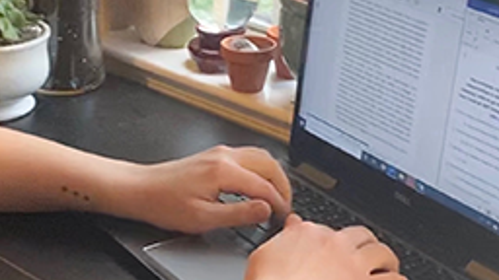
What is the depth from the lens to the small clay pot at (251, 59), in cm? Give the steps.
Opposite edges: (248, 32), (248, 94)
True size across the view: about 8.1 cm
Size in pixels = 94 - 32 = 62 px
Focal length: about 1160 px
Distance from the camera = focal length * true size / size in pixels = 1160 * 8.1 / 62 = 151.5 cm
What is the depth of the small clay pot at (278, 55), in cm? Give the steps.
Opposite edges: (270, 27), (286, 80)
True size across the view: about 7.5 cm
Size in pixels = sqrt((286 - 270)^2 + (80 - 27)^2) = 55 px
Distance from the camera = focal length * true size / size in pixels = 1160 * 7.5 / 55 = 158.2 cm
